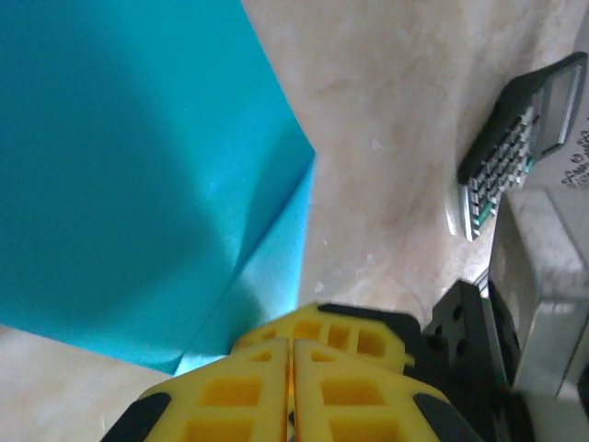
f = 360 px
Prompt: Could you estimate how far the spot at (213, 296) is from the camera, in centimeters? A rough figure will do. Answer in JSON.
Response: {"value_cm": 13}

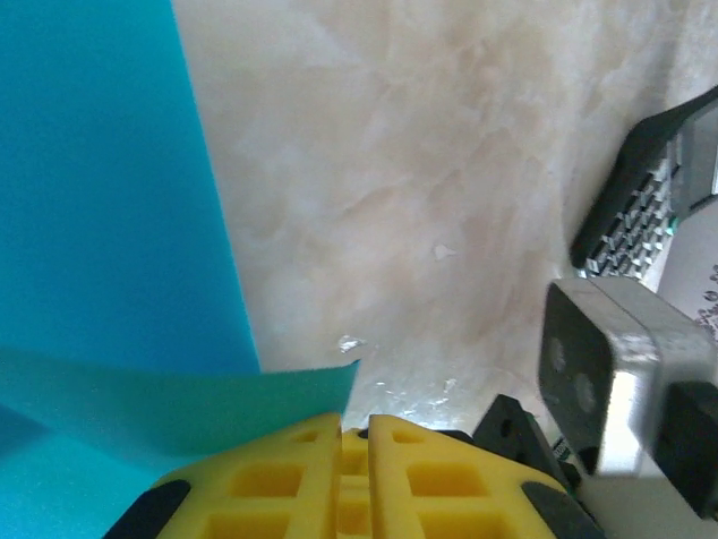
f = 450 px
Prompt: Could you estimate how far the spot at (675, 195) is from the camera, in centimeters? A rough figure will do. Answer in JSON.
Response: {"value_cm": 31}

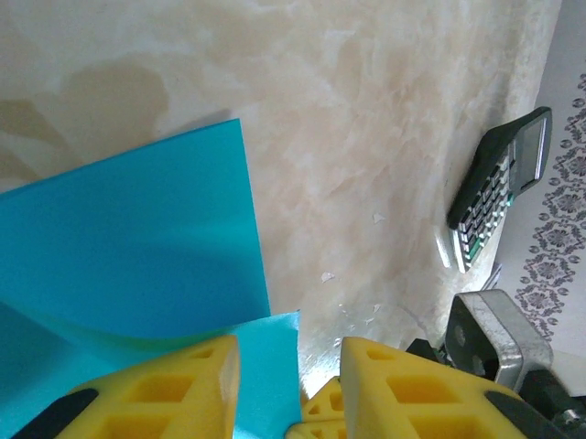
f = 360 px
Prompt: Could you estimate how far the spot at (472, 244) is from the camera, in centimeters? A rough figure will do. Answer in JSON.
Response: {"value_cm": 35}

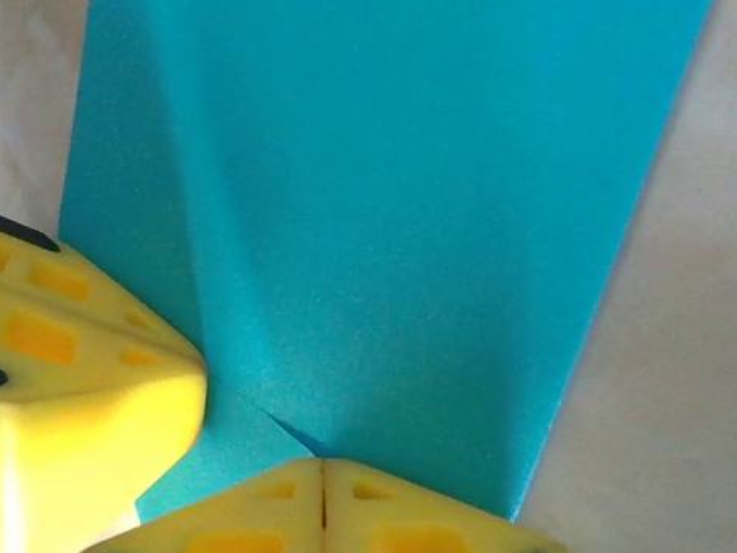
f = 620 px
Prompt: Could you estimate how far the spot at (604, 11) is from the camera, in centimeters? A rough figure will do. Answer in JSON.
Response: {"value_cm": 7}

